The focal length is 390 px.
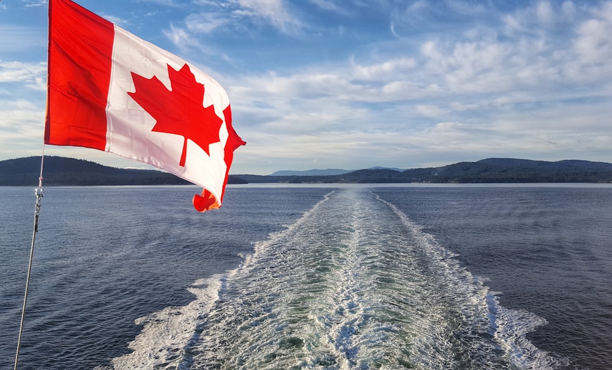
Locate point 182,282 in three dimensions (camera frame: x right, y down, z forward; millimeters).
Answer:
(-5268, 4149, 16688)

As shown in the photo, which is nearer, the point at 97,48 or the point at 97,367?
the point at 97,48

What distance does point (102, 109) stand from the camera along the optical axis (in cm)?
558

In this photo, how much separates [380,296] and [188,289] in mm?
7634

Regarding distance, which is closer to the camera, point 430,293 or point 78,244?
point 430,293

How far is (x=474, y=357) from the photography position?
966 centimetres

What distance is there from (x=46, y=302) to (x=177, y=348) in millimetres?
7175

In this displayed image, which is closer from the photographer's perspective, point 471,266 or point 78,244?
point 471,266

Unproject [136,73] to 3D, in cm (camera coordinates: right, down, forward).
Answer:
(-256, -169, 593)

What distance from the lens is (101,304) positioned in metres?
14.0

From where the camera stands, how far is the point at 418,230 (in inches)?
1243

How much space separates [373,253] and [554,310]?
8733 millimetres

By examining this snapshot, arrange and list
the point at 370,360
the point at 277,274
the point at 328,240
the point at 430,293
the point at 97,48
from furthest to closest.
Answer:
the point at 328,240
the point at 277,274
the point at 430,293
the point at 370,360
the point at 97,48

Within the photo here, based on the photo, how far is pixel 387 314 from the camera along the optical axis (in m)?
11.8

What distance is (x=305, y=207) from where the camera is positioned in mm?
54812

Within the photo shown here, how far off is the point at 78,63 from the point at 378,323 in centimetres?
955

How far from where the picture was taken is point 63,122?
5.16m

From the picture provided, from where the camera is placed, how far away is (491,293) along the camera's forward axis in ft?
49.6

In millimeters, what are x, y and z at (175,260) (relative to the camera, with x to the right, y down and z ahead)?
(-7013, 4043, 21172)

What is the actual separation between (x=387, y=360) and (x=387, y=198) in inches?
2773

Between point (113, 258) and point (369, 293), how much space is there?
1500cm

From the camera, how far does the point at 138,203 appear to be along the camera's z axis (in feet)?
226

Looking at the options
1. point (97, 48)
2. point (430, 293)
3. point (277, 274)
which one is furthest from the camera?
point (277, 274)
